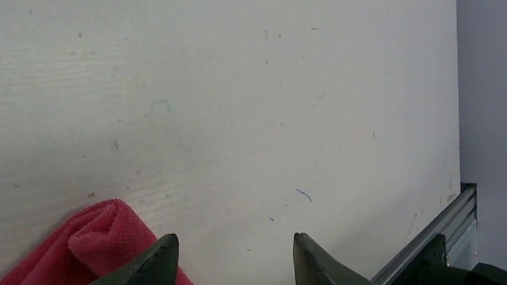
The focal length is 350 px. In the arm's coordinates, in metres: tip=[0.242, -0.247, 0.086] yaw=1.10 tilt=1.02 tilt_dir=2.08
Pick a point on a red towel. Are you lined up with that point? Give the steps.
Red towel: pixel (104, 235)
Spot straight below the gripper: (150, 214)
Offset right in the picture ~ -0.034 m
Offset up in the picture ~ -0.003 m
Picture right, in the arm's axes = (cos(yaw), sin(yaw)) = (cos(1.10), sin(1.10)) = (0.454, 0.891)
Picture up, in the arm's axes = (-sin(yaw), cos(yaw)) = (-0.891, 0.454)
Move = offset right * picture right + offset up * picture up = -0.034 * (0.454, 0.891) + (-0.003) * (-0.891, 0.454) = (-0.013, -0.032) m
New position = tip + move = (0.242, -0.247) + (-0.013, -0.032) = (0.229, -0.279) m
Length of the move = sqrt((-0.013)**2 + (-0.032)**2) = 0.035 m
Lined up (within 0.02 m)? 0.035 >= 0.02, so no
